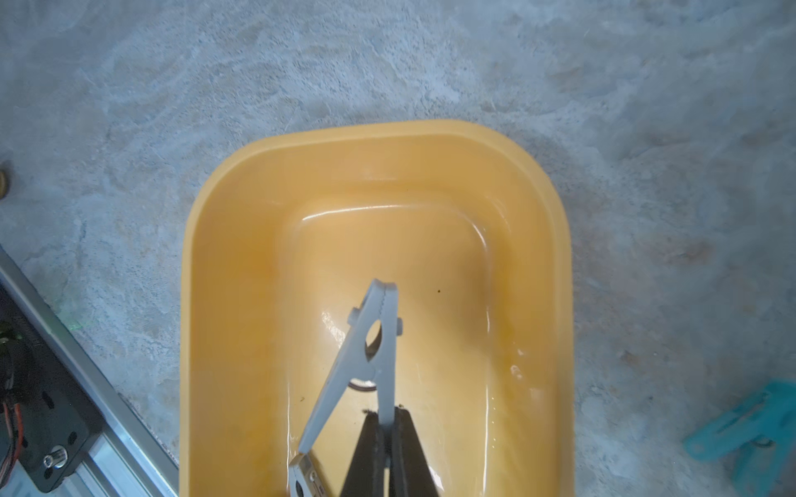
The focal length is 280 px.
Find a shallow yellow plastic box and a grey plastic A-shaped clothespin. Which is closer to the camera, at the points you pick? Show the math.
Shallow yellow plastic box: at (424, 206), depth ≈ 16.9 cm
Grey plastic A-shaped clothespin: at (366, 363), depth ≈ 9.0 cm
Compare the depths: 9.0 < 16.9
Closer to the camera: grey plastic A-shaped clothespin
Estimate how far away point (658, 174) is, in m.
0.151
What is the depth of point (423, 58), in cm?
17.9
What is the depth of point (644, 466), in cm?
15.0
